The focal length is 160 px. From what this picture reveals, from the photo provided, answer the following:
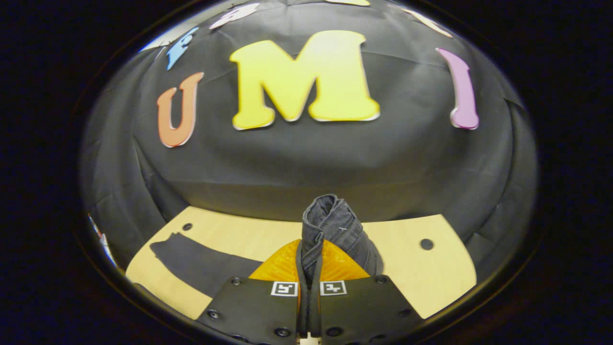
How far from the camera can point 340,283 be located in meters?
0.059

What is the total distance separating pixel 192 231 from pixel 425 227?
2.354 feet

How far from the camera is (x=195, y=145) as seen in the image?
45.0cm

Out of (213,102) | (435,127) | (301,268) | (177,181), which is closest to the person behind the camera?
(301,268)

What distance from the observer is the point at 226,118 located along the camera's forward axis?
15.76 inches

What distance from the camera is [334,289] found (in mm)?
55

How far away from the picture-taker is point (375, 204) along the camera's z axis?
0.452 meters

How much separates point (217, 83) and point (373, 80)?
0.475 m

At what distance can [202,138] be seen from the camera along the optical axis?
43.7 centimetres

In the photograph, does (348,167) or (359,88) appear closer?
(359,88)

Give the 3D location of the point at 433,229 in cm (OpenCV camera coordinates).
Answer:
(35.0, 16.8, 29.8)

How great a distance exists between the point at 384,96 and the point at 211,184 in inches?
25.37

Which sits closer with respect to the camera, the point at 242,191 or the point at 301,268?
the point at 301,268

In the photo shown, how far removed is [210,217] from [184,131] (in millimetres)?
381

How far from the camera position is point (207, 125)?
41.8 cm

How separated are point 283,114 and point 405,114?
0.320 metres

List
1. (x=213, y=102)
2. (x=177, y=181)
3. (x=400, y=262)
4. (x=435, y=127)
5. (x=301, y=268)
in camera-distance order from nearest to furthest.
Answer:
1. (x=301, y=268)
2. (x=400, y=262)
3. (x=435, y=127)
4. (x=213, y=102)
5. (x=177, y=181)

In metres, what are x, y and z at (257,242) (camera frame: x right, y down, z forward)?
(-0.130, 0.193, 0.351)

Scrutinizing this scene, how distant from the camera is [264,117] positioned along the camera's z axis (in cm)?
38.0

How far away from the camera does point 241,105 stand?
0.376 meters

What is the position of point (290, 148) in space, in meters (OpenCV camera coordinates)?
(-0.045, -0.083, 0.400)

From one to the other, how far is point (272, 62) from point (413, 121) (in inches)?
16.71
